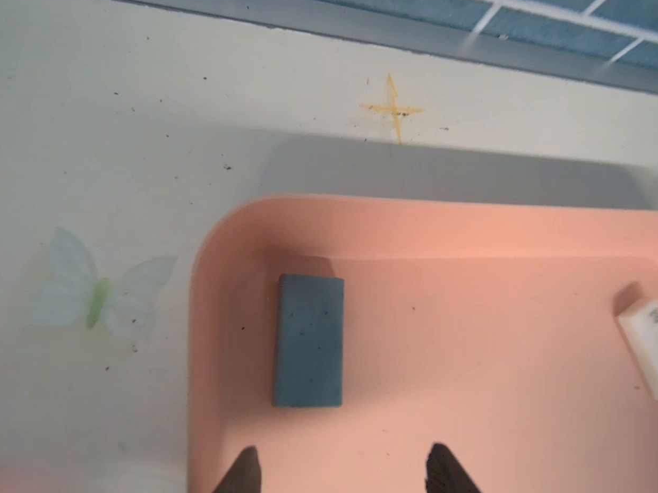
In order to align with the salmon-pink storage box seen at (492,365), should the arm translate left or right?
right

In order to align with the blue eraser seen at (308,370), should the arm translate left or right?
left

How far forward of the tool tip is the blue eraser, along the tool axis (cm)? Roughly is fine. Just the number.
4

